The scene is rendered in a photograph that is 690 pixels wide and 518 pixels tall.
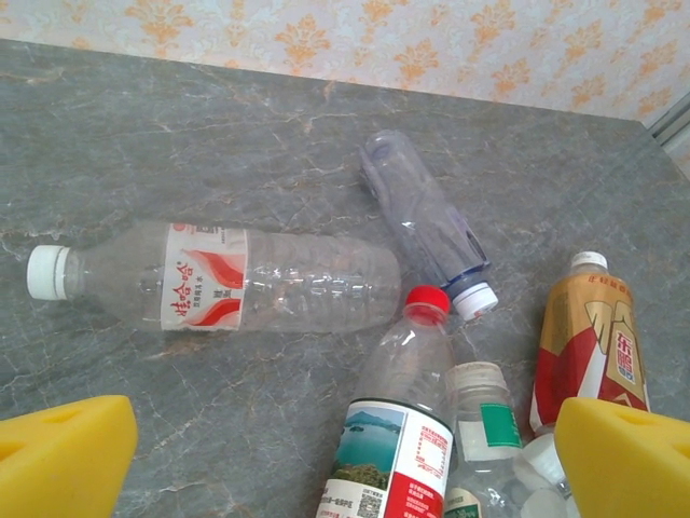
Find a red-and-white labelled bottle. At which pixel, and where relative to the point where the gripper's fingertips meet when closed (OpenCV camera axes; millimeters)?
(258, 286), offset (-51, -19, 165)

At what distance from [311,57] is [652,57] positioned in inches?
18.95

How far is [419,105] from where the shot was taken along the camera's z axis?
20.54 inches

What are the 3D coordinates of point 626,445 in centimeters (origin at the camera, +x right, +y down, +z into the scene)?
(5.0, 3.2, 7.3)

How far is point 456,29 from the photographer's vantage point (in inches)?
19.05

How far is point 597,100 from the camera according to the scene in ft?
2.067

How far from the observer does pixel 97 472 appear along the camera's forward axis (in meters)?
0.081

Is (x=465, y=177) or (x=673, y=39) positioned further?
(x=673, y=39)

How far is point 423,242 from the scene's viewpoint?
1.139ft

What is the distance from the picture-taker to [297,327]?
0.289 m

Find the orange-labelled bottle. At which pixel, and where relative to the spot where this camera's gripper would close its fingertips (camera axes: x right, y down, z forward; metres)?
(589, 345), offset (0.181, 0.028, 0.215)

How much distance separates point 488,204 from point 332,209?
0.184m

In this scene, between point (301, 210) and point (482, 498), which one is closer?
point (482, 498)

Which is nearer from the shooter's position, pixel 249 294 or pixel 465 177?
pixel 249 294

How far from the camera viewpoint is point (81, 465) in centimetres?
7.6

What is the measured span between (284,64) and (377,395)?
38.4 centimetres

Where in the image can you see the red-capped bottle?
(410, 399)

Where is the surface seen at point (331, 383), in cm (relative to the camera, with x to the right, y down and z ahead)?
(-0.6, 8.7, 29.9)

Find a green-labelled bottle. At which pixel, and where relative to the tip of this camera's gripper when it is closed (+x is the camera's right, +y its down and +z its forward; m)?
[483,432], offset (0.089, 0.073, 0.171)

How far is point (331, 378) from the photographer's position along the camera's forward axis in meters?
0.301

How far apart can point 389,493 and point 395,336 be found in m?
0.099
